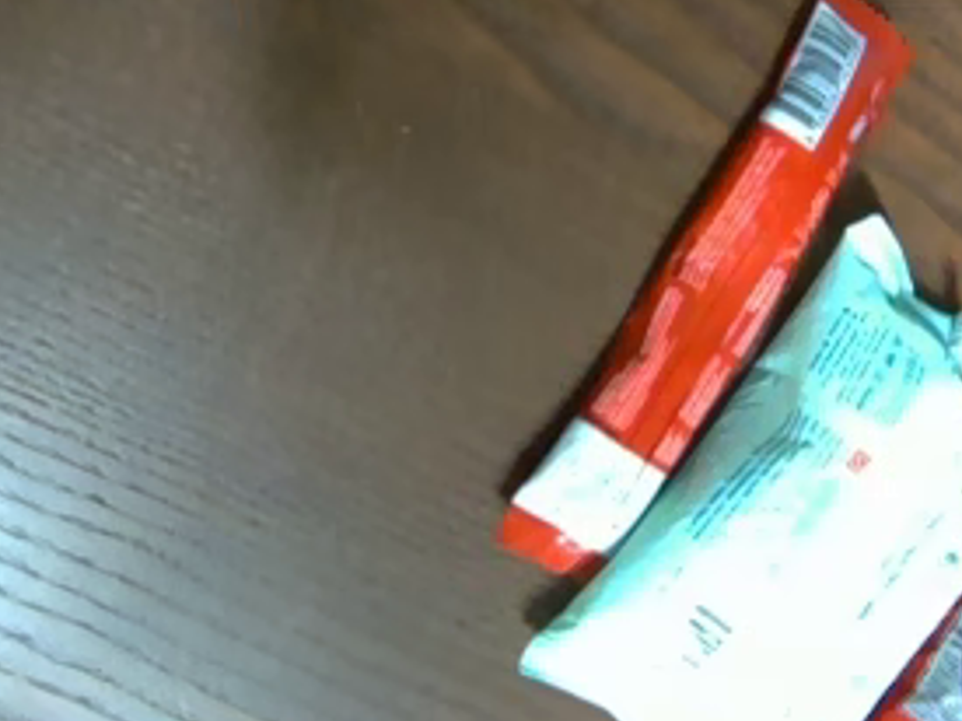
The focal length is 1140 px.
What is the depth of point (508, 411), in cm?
27.0
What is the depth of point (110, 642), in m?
0.256
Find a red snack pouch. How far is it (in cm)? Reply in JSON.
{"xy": [683, 341], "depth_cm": 26.8}
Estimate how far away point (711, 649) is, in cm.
25.9
